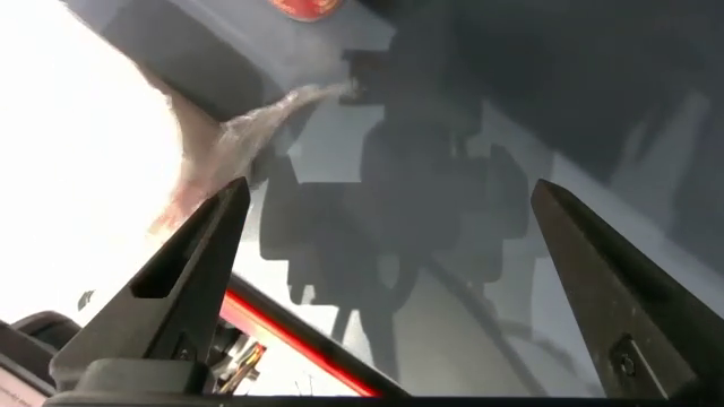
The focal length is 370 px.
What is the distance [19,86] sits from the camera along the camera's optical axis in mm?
87

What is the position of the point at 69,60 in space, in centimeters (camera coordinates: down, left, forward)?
(-3.4, 6.8, 8.6)

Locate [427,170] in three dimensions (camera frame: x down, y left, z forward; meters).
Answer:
(-0.015, -0.029, 0.169)

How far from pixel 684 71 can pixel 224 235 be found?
212mm

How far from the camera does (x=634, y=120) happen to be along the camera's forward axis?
17.3cm

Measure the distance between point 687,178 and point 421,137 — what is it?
0.126m

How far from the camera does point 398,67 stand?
0.553 feet

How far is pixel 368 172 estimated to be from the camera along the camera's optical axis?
168 mm

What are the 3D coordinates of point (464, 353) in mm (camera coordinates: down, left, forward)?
(69, -47, 171)

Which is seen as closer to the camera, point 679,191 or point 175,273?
point 175,273

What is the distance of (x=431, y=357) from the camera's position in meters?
0.171

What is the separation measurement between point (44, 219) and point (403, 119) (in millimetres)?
131

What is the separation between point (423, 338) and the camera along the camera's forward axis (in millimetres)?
171

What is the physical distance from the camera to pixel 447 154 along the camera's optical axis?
17.0cm

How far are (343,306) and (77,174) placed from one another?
11.4 centimetres

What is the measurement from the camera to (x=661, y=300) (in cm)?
7.7

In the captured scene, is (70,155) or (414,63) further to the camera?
(414,63)

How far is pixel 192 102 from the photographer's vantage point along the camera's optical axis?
16.5 centimetres

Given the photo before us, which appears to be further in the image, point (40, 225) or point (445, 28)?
point (445, 28)

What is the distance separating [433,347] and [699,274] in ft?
0.423

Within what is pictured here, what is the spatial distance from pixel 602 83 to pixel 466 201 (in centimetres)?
8.4
